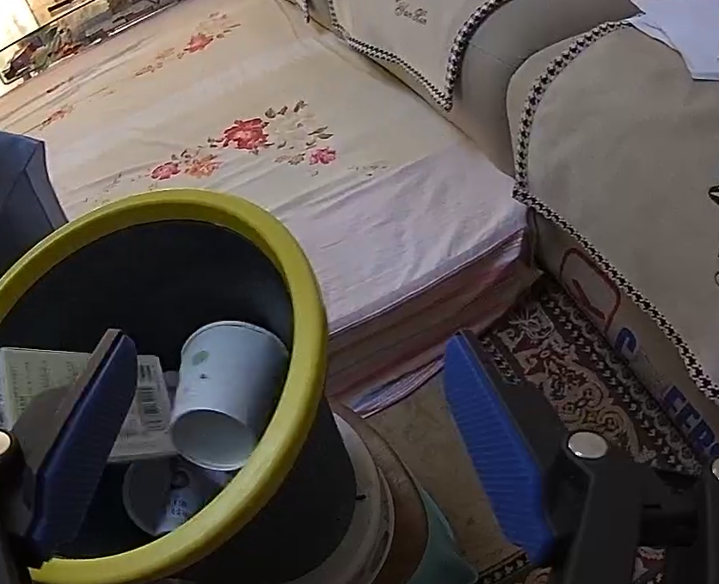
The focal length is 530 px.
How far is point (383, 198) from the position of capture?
930mm

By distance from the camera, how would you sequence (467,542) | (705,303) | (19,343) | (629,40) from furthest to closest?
(467,542) > (629,40) > (705,303) > (19,343)

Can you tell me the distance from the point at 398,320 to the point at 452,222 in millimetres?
184

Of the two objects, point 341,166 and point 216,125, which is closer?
point 341,166

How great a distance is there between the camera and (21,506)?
6.6cm

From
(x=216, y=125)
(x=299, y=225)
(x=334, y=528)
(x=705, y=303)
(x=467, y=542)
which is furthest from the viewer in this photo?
(x=216, y=125)

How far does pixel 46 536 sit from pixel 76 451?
0.020 meters

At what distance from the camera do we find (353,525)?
1.321 feet

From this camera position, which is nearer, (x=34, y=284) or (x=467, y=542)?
(x=34, y=284)

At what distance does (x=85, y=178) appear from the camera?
47.99 inches

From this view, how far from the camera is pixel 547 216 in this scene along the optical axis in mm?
727

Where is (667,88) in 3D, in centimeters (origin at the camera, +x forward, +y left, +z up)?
(52.9, -38.4, 22.5)

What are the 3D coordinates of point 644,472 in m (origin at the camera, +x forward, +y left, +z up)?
(0.077, -0.049, -0.032)

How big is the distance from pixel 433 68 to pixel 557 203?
344mm

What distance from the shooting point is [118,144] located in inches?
50.63

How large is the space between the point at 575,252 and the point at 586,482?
0.768 meters

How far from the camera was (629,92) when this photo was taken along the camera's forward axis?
558 mm

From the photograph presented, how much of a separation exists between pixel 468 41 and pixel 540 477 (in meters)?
0.821

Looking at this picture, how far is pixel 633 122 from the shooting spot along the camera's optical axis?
546 mm

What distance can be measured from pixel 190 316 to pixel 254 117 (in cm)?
96.6

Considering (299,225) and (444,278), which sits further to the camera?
(299,225)

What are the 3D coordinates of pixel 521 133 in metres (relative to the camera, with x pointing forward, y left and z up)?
(0.700, -0.233, 0.214)

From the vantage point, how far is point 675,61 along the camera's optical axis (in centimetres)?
54.7
